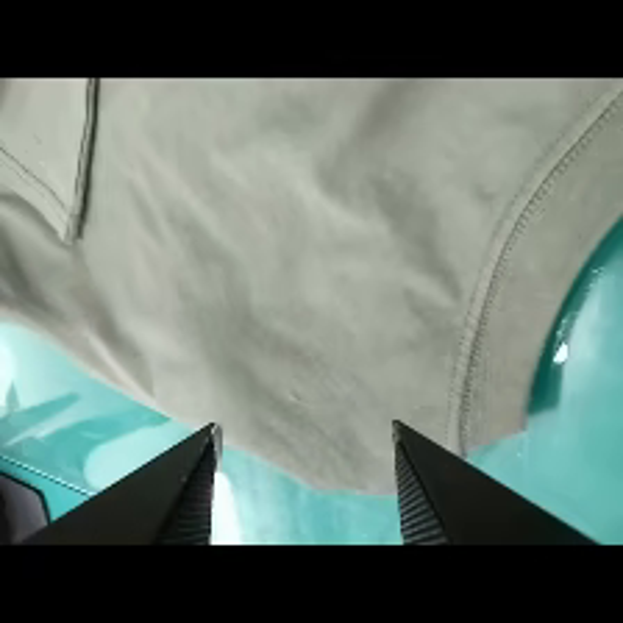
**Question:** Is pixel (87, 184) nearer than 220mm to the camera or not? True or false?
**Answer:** false

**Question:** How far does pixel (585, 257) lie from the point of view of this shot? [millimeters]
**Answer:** 215mm from the camera.

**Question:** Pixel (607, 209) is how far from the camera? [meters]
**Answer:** It's roughly 0.207m from the lens.

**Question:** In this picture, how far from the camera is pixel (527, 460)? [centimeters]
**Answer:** Depth: 25.6cm.

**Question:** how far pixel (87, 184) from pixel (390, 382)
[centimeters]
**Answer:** Roughly 22.0cm.

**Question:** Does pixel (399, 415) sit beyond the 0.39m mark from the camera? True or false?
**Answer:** false

